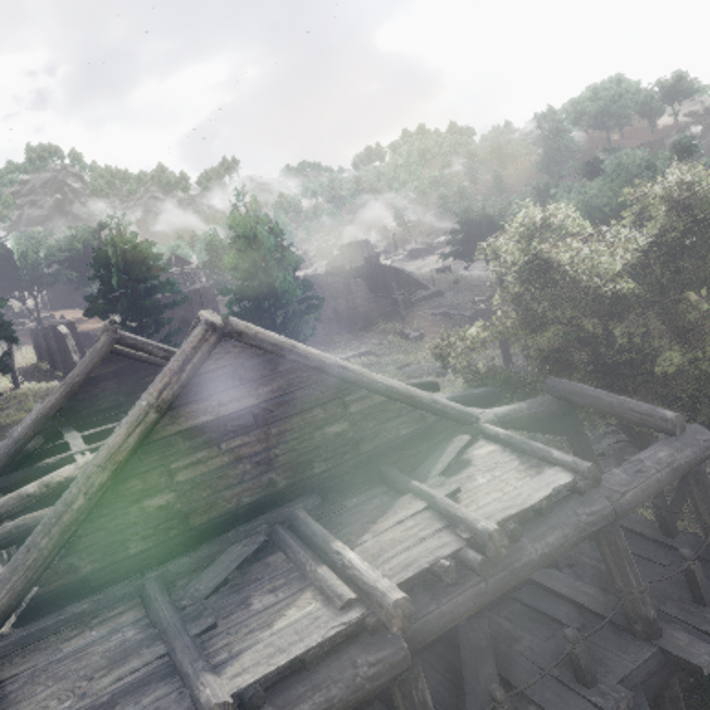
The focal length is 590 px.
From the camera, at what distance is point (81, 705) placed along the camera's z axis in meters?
6.31

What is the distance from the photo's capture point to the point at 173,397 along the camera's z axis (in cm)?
813

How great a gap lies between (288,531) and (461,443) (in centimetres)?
344

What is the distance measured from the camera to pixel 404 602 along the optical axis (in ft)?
23.7

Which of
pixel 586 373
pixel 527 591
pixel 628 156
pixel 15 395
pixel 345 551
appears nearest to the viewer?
pixel 345 551

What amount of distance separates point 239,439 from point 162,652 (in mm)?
2955

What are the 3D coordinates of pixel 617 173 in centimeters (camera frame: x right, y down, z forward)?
(1407, -1000, 3331)

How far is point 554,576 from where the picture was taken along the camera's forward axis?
37.6ft

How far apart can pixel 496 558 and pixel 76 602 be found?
219 inches

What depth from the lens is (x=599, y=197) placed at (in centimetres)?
3352

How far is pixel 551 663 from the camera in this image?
965cm

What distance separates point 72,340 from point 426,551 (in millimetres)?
45576

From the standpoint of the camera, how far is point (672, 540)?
1200 centimetres

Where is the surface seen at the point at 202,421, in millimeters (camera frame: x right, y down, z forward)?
(-2262, 958, 8484)

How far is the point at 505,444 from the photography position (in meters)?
10.7

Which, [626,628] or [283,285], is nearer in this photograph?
[626,628]

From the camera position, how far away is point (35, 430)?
15.2m

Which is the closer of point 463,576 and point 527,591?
point 463,576

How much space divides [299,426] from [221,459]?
4.48 feet

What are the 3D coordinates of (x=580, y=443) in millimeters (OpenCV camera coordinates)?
(4498, 1745, 12826)

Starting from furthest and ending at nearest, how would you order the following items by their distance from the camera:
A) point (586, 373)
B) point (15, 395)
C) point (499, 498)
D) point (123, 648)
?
point (15, 395), point (586, 373), point (499, 498), point (123, 648)

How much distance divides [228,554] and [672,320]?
1014cm

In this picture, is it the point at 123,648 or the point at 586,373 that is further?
the point at 586,373
